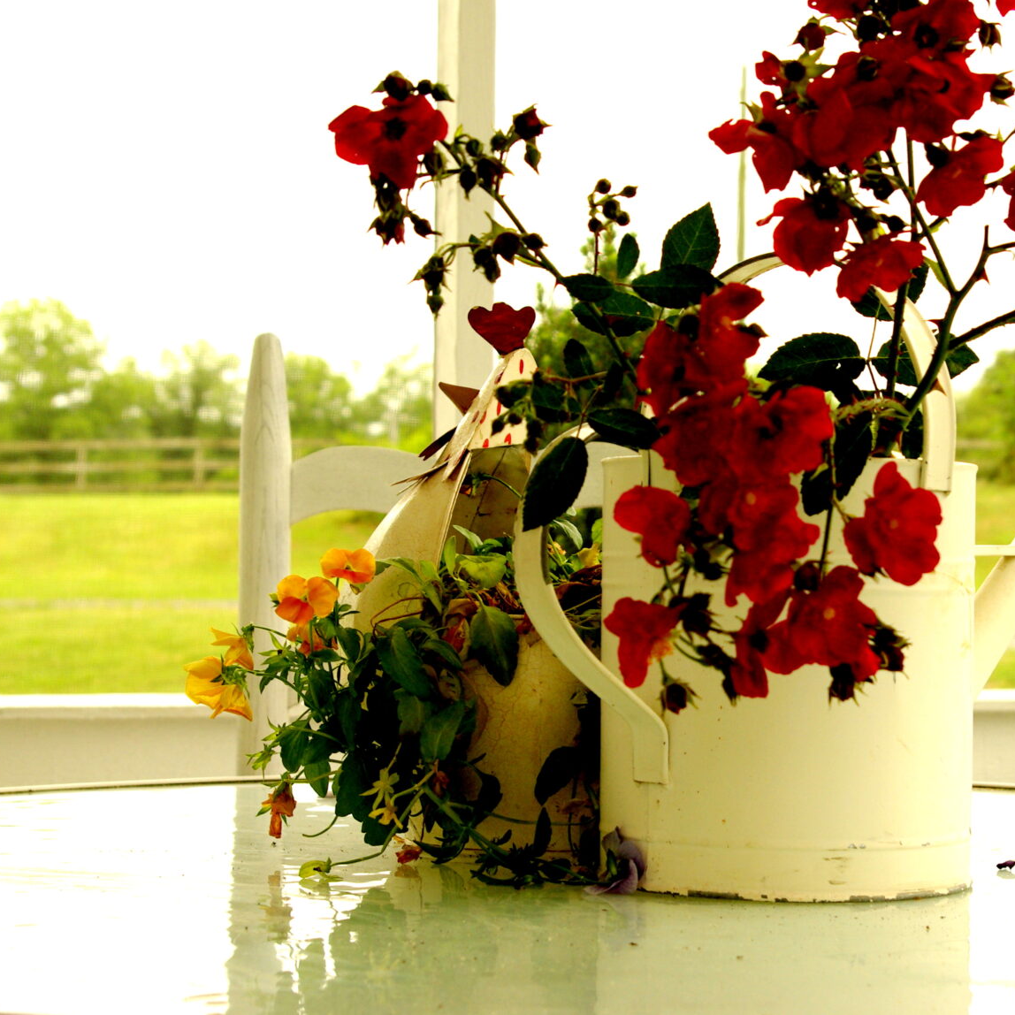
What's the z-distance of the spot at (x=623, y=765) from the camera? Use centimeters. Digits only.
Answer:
128.9
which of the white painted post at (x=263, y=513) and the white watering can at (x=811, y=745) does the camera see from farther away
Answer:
white painted post
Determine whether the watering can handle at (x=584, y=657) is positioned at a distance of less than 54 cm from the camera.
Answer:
no
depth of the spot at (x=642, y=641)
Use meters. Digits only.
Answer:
1.137
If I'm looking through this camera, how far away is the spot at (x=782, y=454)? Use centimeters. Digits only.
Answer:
108.8
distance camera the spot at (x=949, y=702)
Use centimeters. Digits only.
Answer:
129.7
